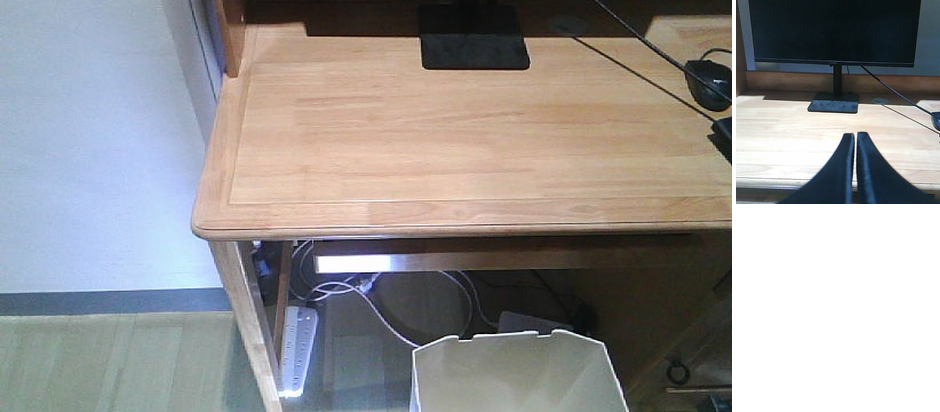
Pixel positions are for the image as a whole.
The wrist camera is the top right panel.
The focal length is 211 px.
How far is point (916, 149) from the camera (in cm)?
53.3
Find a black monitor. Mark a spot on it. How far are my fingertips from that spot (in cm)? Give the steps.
Where the fingertips would meet: pixel (856, 147), depth ~ 12.0 cm
Black monitor: pixel (834, 32), depth ~ 67.5 cm
Forward = object depth - fingertip depth = 67.5 - 12.0 = 55.5 cm
Right of the fingertips ~ -6.9 cm
Down from the fingertips ~ -23.1 cm
Straight-line distance = sqrt(forward**2 + right**2 + down**2) = sqrt(55.5**2 + (-6.9)**2 + (-23.1)**2) = 60.5 cm
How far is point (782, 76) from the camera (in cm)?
87.7
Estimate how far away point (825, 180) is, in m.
0.071
